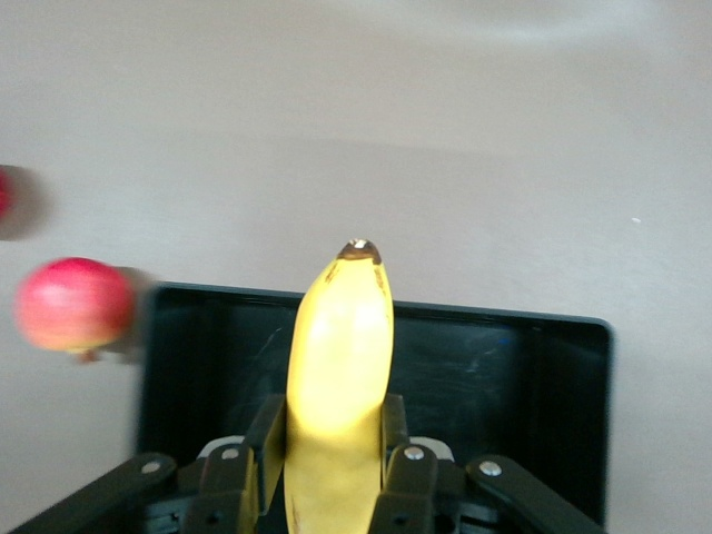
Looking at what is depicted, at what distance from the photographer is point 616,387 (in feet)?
1.25

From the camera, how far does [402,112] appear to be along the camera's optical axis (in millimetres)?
397

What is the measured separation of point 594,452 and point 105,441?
15.84 inches

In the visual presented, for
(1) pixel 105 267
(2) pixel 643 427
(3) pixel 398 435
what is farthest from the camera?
(2) pixel 643 427

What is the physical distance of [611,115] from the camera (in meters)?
0.40

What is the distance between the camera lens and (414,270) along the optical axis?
1.268ft

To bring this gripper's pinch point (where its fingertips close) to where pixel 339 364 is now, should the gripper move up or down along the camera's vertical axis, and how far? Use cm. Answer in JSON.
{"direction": "up", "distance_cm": 3.0}

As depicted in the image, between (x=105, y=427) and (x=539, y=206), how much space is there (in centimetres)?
43.9

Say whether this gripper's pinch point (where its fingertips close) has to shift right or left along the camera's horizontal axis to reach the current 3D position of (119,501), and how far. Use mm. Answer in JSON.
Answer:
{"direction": "left", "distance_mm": 44}

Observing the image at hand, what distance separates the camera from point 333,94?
1.304 feet

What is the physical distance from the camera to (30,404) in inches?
15.13

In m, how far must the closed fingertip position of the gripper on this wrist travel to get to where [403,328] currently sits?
0.22

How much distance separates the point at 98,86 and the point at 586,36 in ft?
1.51

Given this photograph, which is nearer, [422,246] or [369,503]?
[369,503]

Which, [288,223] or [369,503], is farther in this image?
[288,223]

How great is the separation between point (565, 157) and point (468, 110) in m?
0.10

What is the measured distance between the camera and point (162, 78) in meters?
0.40

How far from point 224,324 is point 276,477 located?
0.26 metres

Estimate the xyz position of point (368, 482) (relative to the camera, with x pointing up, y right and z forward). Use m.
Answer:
(-0.074, 0.003, 0.150)

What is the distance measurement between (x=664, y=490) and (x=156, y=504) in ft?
1.44

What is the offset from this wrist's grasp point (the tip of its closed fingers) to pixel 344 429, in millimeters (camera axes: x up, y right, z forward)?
(8, 5, -17)

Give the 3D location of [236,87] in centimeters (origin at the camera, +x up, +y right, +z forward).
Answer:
(17.1, -11.4, 39.8)

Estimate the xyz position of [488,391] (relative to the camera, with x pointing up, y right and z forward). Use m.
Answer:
(-0.105, 0.114, 0.378)

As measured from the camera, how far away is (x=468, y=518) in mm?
105

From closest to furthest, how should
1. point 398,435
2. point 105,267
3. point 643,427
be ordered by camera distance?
point 398,435 < point 105,267 < point 643,427

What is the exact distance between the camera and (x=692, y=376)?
0.38 metres
